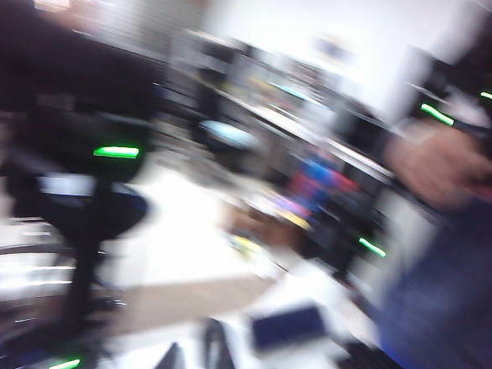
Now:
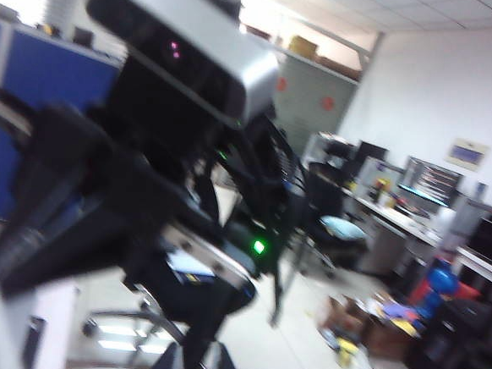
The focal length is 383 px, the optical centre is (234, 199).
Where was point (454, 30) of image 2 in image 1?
out of view
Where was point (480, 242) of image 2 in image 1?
[354, 136]
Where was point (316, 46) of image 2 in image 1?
out of view
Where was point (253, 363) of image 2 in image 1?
[159, 274]
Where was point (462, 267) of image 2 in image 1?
[342, 162]
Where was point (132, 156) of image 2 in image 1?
out of view
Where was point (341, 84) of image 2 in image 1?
out of view
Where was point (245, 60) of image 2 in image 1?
moved
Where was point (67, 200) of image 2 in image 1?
out of view
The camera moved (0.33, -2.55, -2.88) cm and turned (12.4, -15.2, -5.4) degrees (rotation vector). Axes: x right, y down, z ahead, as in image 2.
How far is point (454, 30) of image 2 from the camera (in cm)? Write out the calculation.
Match in image 1: out of view, so can't triangulate
Estimated depth ≈ 411.5 cm
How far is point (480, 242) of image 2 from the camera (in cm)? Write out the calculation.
Match in image 1: (354, 136)
Lens distortion: small
With the camera's turn undone = (354, 136) rotated by (-12.4, 15.2, 5.4) degrees = (479, 235)
Shift in y = 235 - 242 = -7 px, too small to triangulate
Estimated depth ≈ 292.9 cm
